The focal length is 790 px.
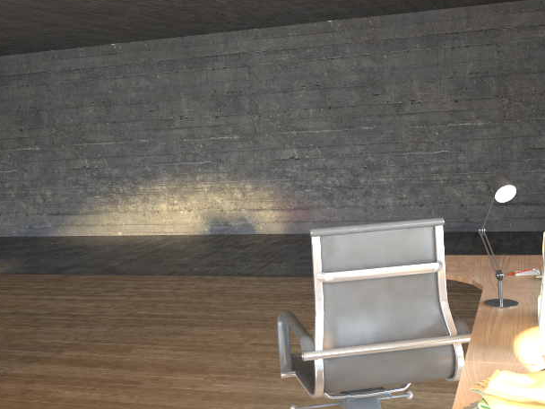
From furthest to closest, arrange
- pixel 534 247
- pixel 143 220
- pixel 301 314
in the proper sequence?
1. pixel 143 220
2. pixel 534 247
3. pixel 301 314

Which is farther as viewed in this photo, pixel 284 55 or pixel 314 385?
pixel 284 55

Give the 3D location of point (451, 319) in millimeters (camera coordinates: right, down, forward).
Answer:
(576, 369, 2623)

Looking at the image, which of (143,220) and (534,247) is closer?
(534,247)

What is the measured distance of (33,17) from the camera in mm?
7568

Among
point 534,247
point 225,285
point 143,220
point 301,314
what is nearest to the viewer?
point 301,314

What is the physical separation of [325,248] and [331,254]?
27 millimetres

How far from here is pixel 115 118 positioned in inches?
417

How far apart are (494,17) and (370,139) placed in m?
1.98

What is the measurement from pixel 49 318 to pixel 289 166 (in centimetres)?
465

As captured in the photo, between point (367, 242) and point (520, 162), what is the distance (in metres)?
7.00

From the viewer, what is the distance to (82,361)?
15.6 ft

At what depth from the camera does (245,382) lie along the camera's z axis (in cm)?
423

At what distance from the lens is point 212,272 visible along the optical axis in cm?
775

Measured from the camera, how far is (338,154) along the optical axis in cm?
971

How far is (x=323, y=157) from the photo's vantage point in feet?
32.0

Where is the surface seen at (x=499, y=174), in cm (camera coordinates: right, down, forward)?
(259, -35, 916)

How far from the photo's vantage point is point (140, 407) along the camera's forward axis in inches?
155

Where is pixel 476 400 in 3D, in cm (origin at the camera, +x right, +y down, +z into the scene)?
(43, 42, 175)

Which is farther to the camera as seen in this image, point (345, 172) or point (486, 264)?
point (345, 172)

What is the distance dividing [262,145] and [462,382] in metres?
8.23

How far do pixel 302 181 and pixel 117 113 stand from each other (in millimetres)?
2721

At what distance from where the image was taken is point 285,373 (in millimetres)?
2811
